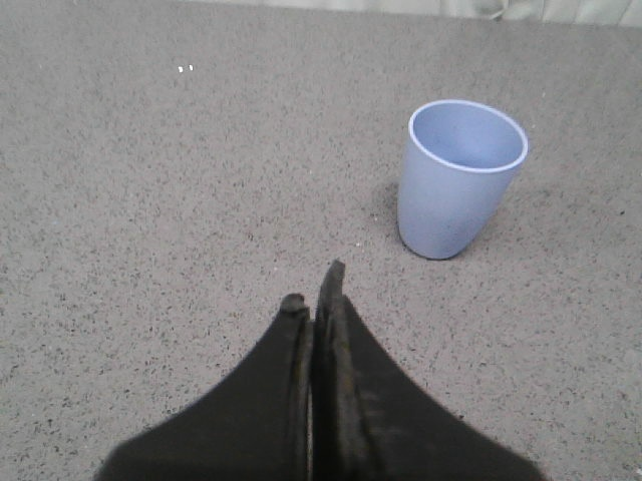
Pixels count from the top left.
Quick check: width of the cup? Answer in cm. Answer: 6.9
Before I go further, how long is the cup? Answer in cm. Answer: 11.7
